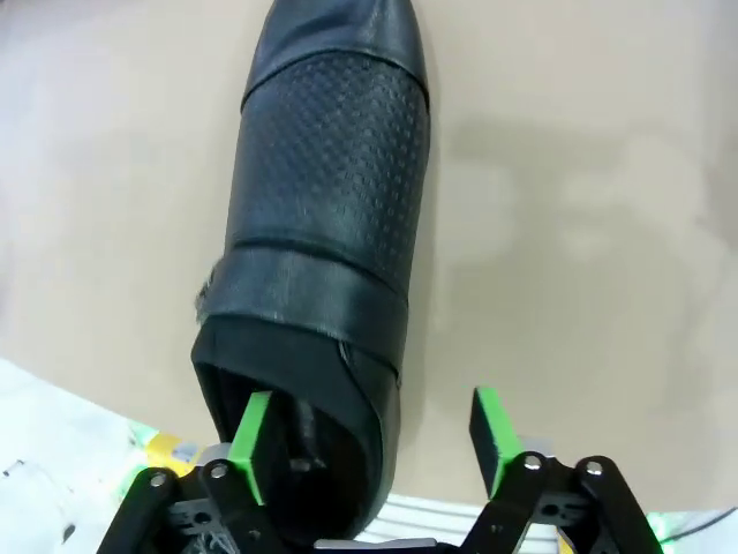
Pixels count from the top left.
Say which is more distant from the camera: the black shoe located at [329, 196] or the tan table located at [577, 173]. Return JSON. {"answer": "tan table"}
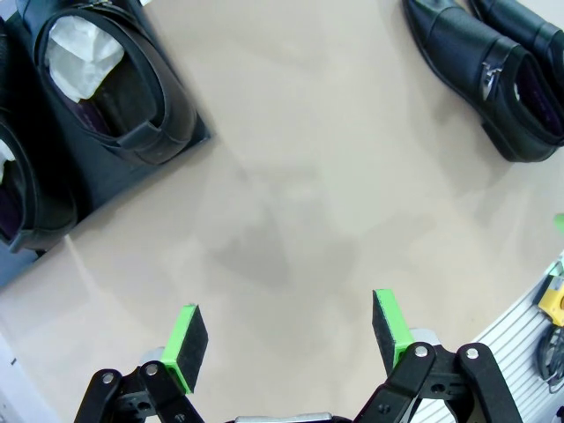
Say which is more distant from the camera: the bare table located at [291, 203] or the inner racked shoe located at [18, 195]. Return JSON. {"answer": "bare table"}
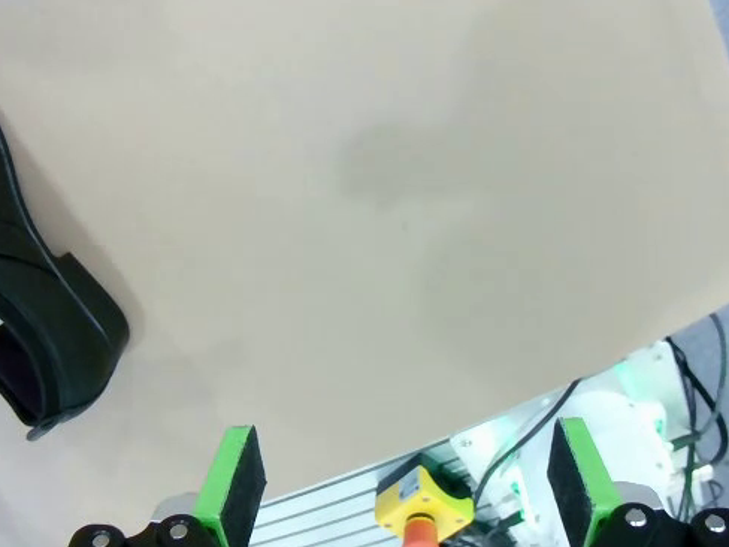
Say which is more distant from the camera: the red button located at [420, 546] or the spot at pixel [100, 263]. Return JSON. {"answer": "red button located at [420, 546]"}
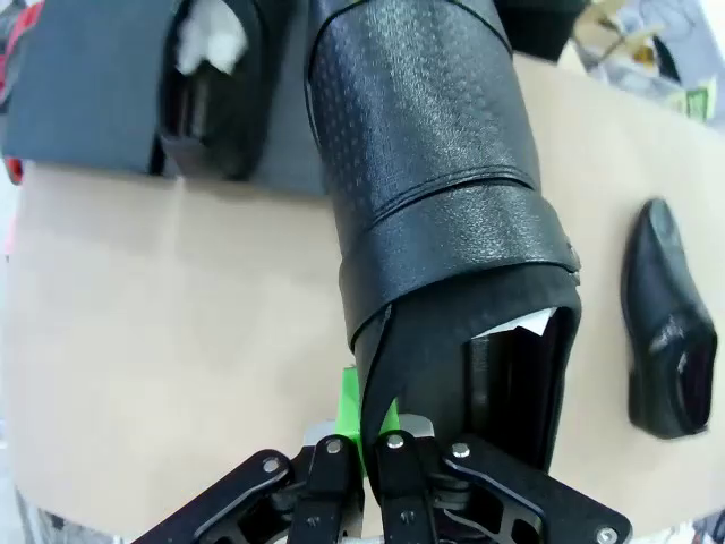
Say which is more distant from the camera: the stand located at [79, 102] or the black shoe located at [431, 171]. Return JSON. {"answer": "stand"}
